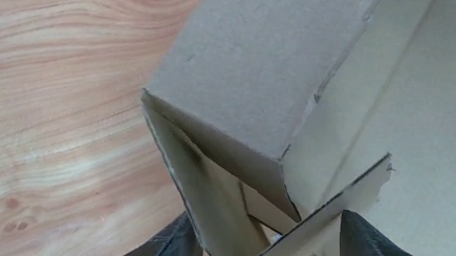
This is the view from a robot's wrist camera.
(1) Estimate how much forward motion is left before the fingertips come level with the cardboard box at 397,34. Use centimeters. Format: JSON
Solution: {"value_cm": 12.9}
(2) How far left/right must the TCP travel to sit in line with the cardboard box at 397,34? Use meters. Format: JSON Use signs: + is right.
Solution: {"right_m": 0.068}
